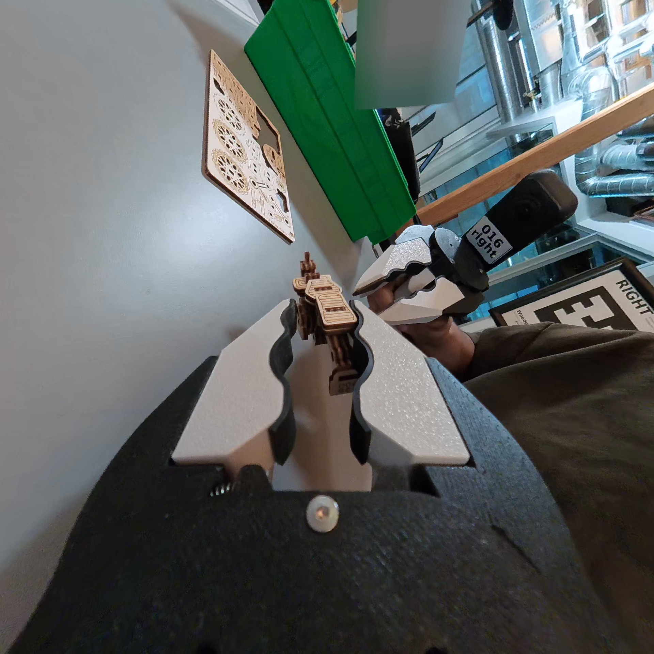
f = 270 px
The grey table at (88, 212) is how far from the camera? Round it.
Depth: 4 in.

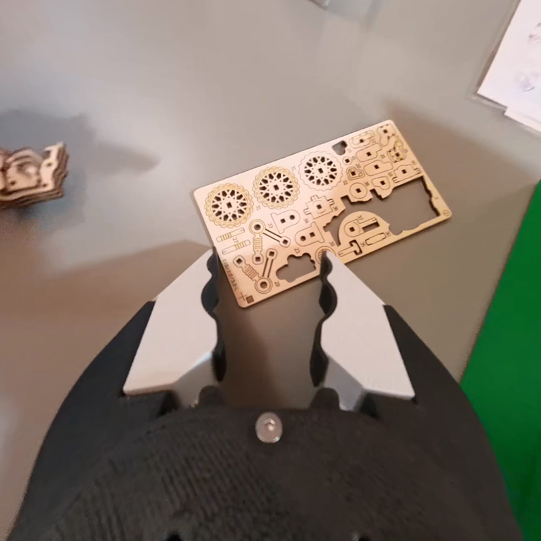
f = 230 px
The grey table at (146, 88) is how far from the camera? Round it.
Depth: 7 in.

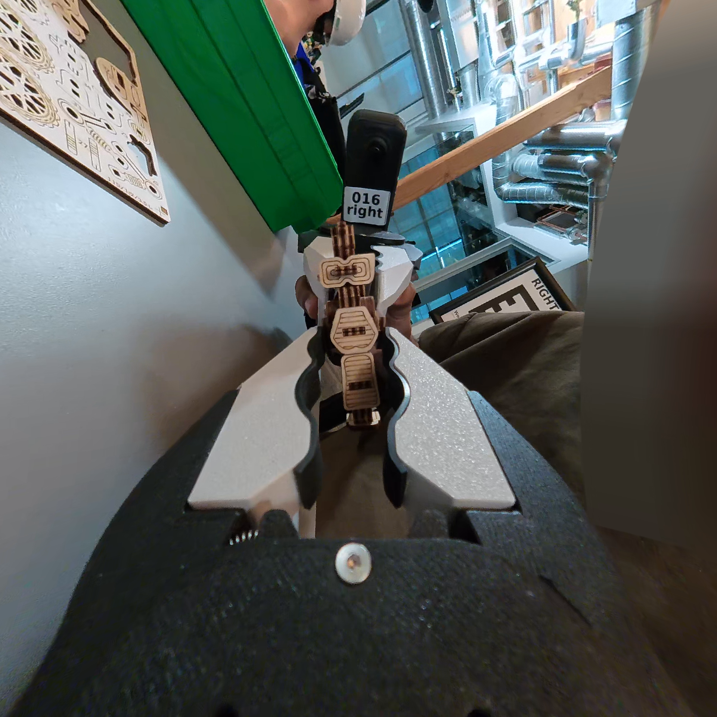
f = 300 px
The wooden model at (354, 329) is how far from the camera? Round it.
Depth: 5 in.

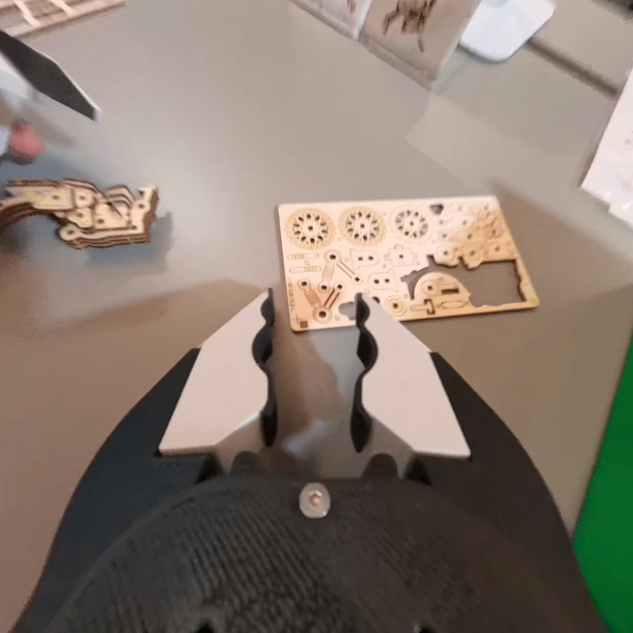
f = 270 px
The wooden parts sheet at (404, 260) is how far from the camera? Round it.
Depth: 7 in.

